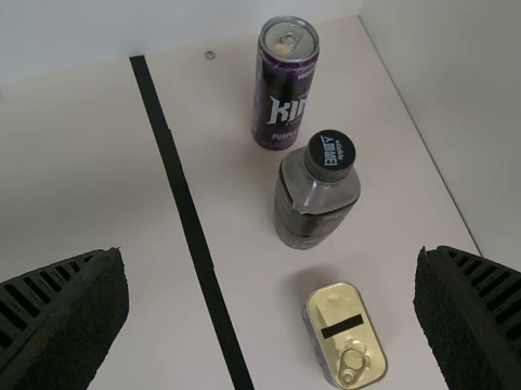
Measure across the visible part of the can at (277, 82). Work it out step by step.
Actual span: about 5.3 cm
Edges: (256, 81), (310, 85)
Span in pixels = sqrt((310 - 256)^2 + (85 - 81)^2) = 54 px
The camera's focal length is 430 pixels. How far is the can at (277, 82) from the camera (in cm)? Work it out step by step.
Depth = focal length * actual span / span in pixels = 430 * 5.3 / 54 = 42.2 cm
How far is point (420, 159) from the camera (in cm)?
54.5
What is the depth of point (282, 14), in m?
0.56
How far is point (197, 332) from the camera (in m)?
0.43
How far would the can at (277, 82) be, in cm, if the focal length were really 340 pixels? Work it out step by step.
Depth = focal length * actual span / span in pixels = 340 * 5.3 / 54 = 33.4 cm
